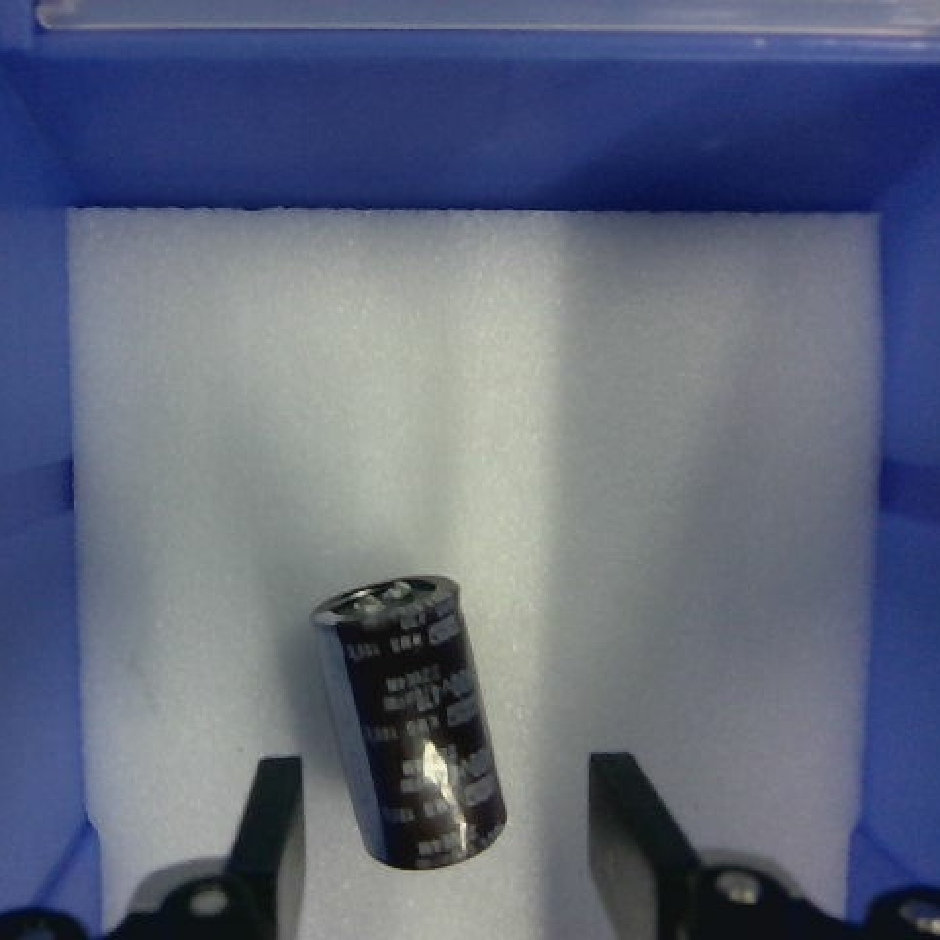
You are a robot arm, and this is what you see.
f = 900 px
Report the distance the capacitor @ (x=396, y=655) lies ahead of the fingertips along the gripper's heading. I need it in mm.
~15 millimeters

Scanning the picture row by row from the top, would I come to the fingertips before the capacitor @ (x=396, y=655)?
no

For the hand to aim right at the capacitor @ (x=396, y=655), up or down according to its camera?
up

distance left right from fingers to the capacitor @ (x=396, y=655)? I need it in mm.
left 8 millimeters

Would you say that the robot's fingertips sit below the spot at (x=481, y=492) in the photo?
yes

